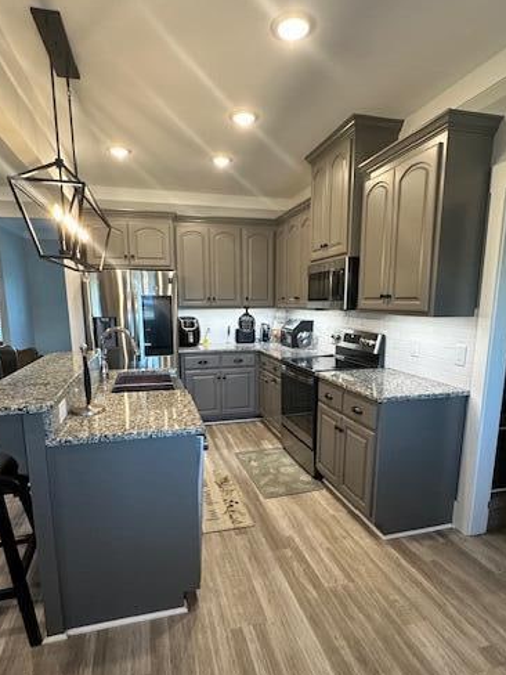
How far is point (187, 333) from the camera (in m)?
4.578
